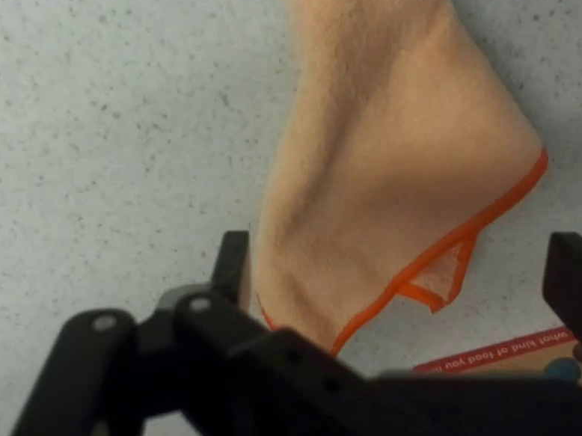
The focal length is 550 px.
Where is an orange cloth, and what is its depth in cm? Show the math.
Position in the image: (413, 157)
Opposite edges: (287, 126), (544, 153)
Size in the image = √((544 - 287)² + (153 - 126)²) = 258 px
Real size ≈ 10.9 cm
Distance = focal length × real size / size in the image = 550 × 10.9 / 258 = 23.2 cm
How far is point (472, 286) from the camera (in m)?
0.28
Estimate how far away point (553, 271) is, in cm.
15.5
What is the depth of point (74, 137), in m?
0.23
